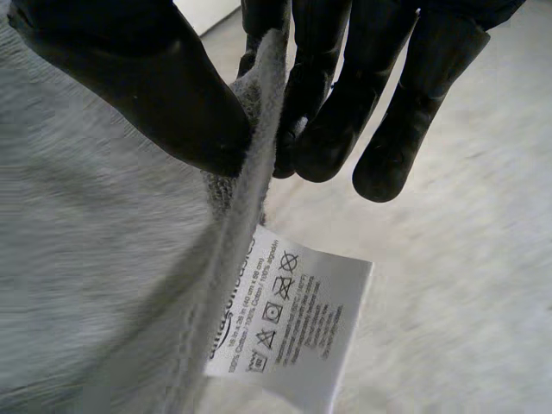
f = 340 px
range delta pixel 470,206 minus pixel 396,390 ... 15.8 cm
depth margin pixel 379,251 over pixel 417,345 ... 9.3 cm
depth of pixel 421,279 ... 57.6 cm
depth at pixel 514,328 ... 52.0 cm
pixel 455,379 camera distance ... 48.7 cm
